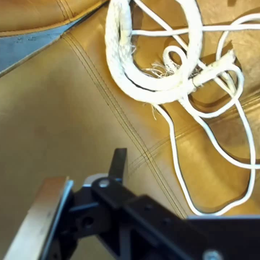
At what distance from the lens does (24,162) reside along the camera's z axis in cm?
28.6

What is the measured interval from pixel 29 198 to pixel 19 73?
0.453ft

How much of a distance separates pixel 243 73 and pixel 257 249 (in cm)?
30.5

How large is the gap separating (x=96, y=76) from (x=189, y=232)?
32.1 centimetres

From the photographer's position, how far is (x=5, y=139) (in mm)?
275

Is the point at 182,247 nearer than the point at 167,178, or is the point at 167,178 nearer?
the point at 182,247

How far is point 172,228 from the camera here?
81 mm

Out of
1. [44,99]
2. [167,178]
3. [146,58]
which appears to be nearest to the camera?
[44,99]

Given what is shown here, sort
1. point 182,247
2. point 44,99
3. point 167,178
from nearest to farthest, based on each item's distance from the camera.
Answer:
point 182,247, point 44,99, point 167,178

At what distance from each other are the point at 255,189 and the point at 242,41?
0.22m

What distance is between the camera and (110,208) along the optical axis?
0.344 feet

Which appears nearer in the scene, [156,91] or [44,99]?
[44,99]

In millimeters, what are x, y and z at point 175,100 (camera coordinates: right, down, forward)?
(66, -43, 378)

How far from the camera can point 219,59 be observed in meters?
0.34

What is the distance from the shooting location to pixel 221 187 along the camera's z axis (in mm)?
411

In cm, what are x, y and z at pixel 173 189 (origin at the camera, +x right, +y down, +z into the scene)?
(7.3, 9.9, 43.6)

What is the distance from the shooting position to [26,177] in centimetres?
28.4

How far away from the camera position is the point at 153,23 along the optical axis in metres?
0.35

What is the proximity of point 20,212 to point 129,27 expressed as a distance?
0.838 ft

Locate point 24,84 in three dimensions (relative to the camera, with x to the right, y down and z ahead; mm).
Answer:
(-117, -51, 305)

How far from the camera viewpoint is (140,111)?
0.40 meters

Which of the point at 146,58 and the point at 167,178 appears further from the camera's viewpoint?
the point at 167,178

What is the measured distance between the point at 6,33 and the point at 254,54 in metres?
0.29
